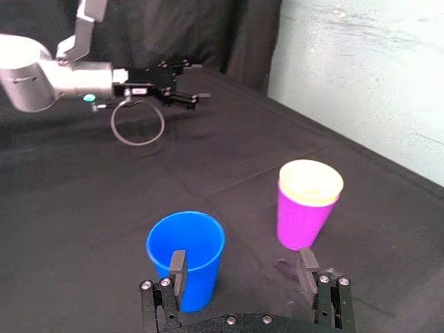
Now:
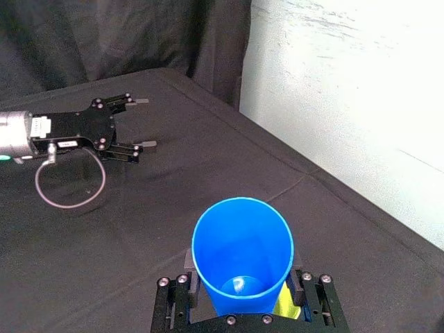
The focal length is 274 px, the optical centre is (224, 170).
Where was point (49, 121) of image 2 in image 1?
[126, 72]
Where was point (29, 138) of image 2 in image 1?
[112, 83]
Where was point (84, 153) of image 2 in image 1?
[138, 119]
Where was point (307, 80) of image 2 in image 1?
[329, 77]
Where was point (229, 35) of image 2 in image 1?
[259, 37]
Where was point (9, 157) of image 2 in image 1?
[94, 97]
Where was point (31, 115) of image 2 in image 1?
[113, 67]
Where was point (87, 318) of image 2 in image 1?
[153, 222]
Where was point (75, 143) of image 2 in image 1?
[145, 91]
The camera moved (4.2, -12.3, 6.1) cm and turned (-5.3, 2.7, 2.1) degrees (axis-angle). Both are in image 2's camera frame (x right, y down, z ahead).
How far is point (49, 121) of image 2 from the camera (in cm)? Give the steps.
In image 1: (126, 72)
Lens distortion: small
With the camera's turn undone = (126, 72) rotated by (5.3, -2.7, -2.1) degrees = (103, 44)
Disparity in y = 44 − 121 = -77 px
Pixels from centre = 44 − 170 = -126 px
Depth = (focal length × move down − pixels from centre × move ahead) ÷ disparity = (274 × (-12.3) − (-126) × 6.1) ÷ (-77) = (-3370.2 − (-768.6)) ÷ (-77) = -2601.6 ÷ (-77) = 33.8 cm
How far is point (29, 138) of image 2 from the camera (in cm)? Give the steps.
In image 1: (112, 83)
Lens distortion: small
With the camera's turn undone = (112, 83) rotated by (5.3, -2.7, -2.1) degrees = (89, 57)
Disparity in y = 57 − 138 = -81 px
Pixels from centre = 57 − 170 = -113 px
Depth = (focal length × move down − pixels from centre × move ahead) ÷ disparity = (274 × (-12.3) − (-113) × 6.1) ÷ (-81) = (-3370.2 − (-689.3)) ÷ (-81) = -2680.9 ÷ (-81) = 33.1 cm
